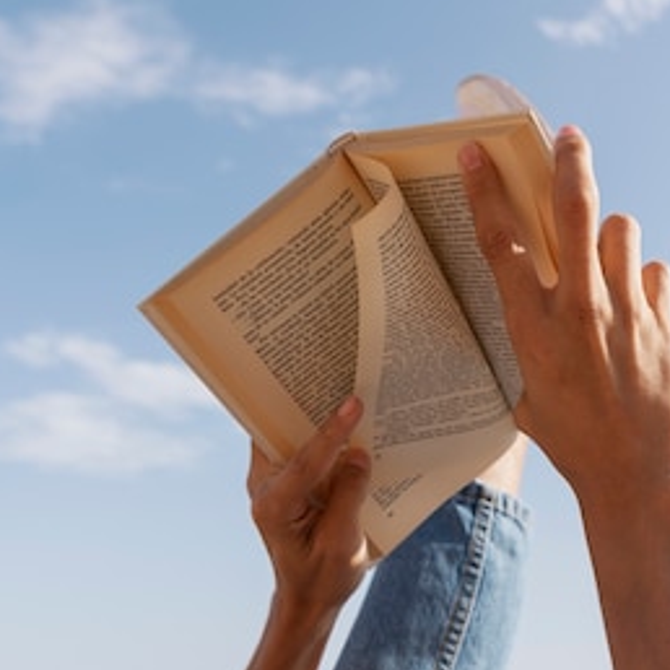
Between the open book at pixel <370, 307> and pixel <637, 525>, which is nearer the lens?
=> I'd say pixel <637, 525>.
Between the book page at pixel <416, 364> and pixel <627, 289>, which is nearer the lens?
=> I'd say pixel <627, 289>.
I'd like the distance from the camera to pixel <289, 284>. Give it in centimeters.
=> Looks like 80.2 cm.
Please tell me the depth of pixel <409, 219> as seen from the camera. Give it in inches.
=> I'd say 30.8 in.
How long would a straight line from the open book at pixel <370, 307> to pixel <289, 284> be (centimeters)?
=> Just about 3.8 cm.
